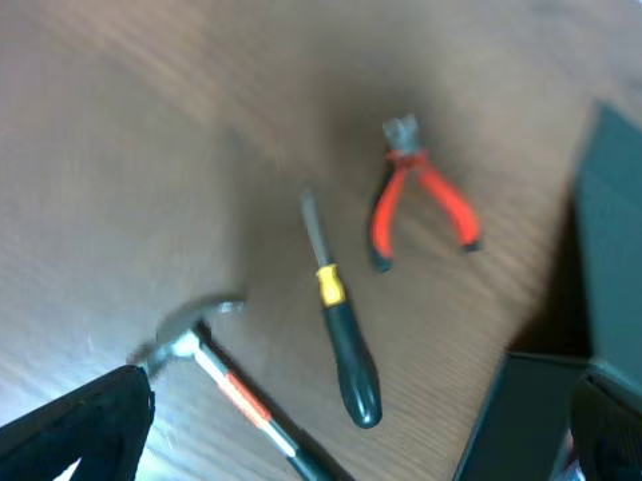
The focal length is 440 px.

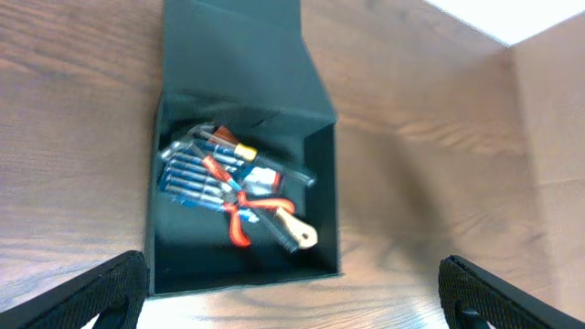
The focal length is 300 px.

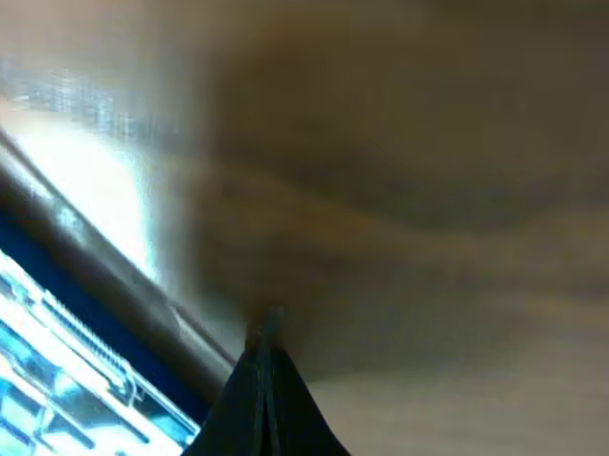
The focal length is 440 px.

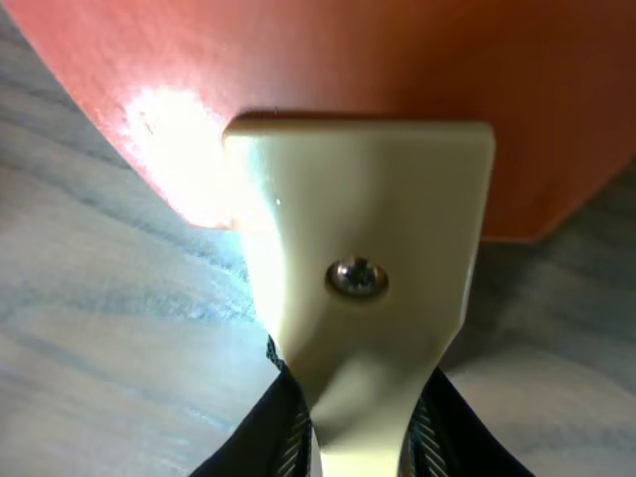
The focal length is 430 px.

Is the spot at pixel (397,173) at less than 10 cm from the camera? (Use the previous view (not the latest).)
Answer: Yes
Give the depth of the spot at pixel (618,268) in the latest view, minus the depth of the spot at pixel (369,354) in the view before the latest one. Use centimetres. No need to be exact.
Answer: -3 cm
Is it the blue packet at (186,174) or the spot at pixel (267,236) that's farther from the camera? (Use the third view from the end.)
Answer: The spot at pixel (267,236)
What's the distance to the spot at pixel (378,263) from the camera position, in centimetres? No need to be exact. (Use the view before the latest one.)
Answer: 9 cm
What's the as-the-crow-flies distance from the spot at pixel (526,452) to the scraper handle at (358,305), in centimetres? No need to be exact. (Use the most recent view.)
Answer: 7 cm
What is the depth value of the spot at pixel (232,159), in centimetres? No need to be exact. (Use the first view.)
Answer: 28 cm
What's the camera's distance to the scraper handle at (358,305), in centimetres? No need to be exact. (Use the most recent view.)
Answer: 7 cm
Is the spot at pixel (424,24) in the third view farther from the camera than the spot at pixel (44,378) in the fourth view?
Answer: No
